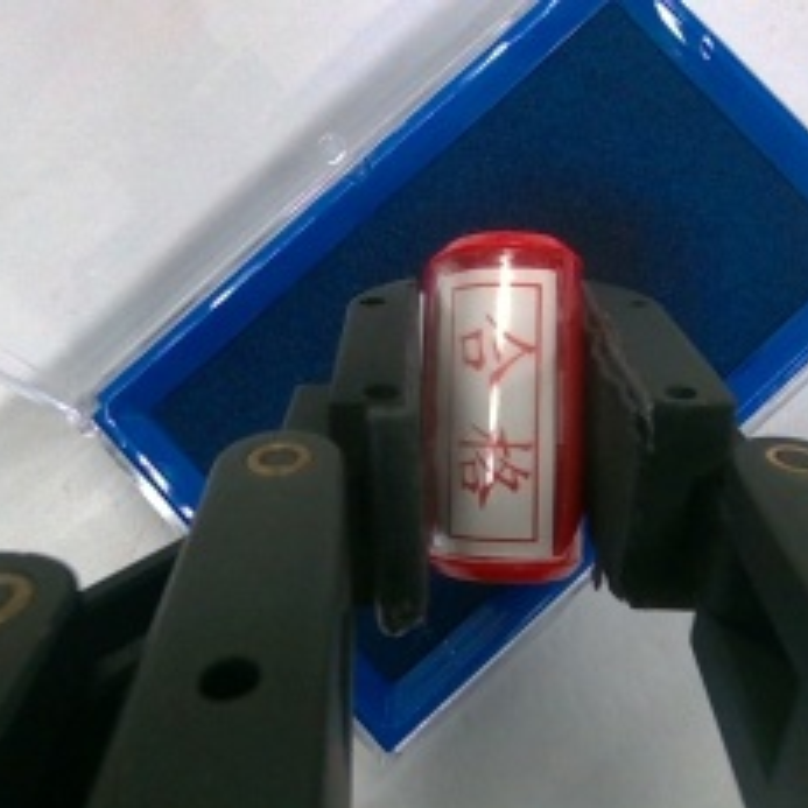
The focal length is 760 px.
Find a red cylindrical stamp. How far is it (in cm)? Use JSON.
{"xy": [501, 285], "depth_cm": 10.3}
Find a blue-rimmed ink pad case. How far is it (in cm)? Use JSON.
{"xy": [606, 138], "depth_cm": 14.0}
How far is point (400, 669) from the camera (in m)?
0.134
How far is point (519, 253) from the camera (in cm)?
10.3
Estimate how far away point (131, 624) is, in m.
0.075
